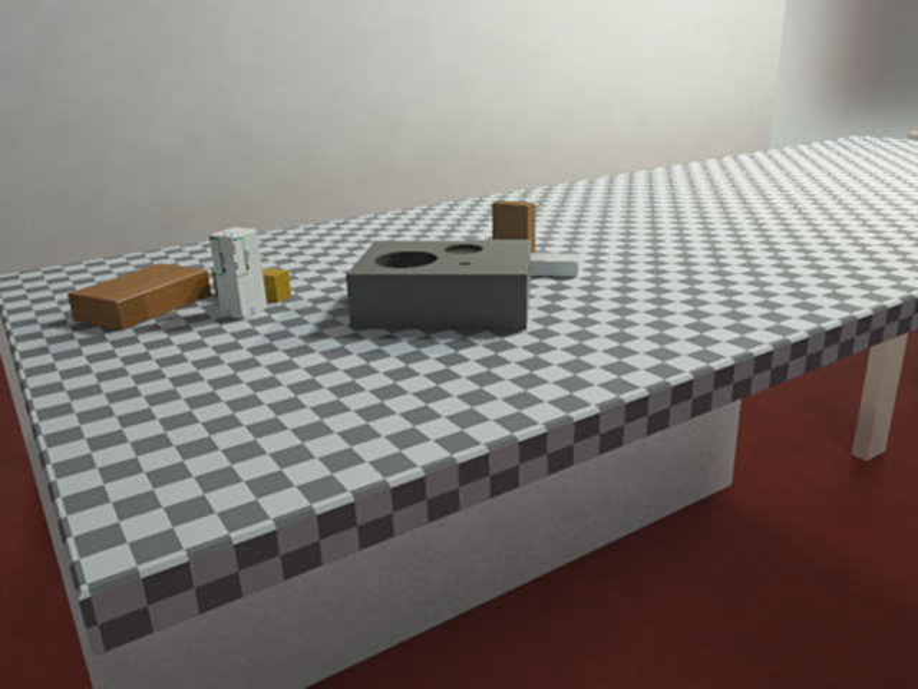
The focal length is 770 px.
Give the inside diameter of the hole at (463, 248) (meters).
Approx. 0.029 m.
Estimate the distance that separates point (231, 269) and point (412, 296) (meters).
Approx. 0.134 m.
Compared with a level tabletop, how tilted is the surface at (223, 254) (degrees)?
Approx. 90 degrees.
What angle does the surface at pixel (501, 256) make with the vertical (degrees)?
Approx. 90 degrees.
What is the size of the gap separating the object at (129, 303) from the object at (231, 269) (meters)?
Approx. 0.044 m.
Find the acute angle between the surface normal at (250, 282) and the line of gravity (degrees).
Approx. 90 degrees.
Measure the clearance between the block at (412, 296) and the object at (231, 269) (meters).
Approx. 0.074 m.
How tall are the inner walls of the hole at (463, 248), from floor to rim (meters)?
Approx. 0.004 m.
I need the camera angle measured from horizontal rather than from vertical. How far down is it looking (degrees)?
Approx. 22 degrees.
